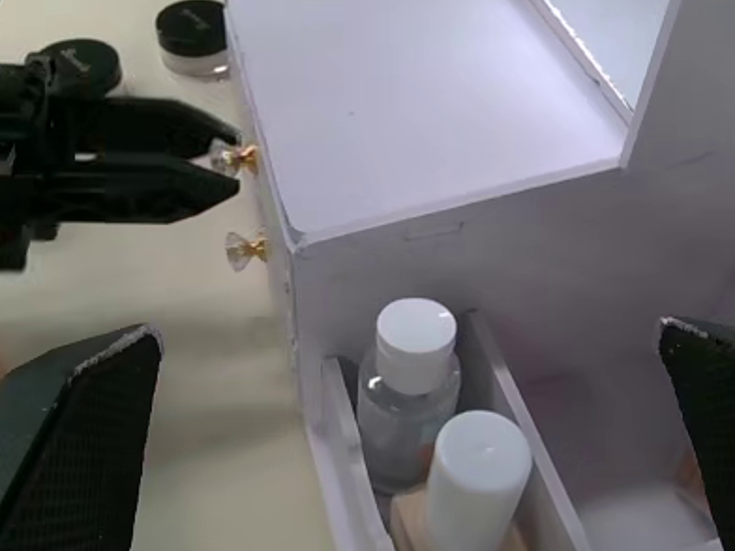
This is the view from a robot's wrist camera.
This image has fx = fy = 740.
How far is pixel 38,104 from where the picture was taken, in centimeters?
26.0 cm
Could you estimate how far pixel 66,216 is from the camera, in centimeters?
26.5 cm
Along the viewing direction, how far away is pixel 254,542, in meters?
0.282 m
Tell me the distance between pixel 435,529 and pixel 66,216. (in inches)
6.7 in
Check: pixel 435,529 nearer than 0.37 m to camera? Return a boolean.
true
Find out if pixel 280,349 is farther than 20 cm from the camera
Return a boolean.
true
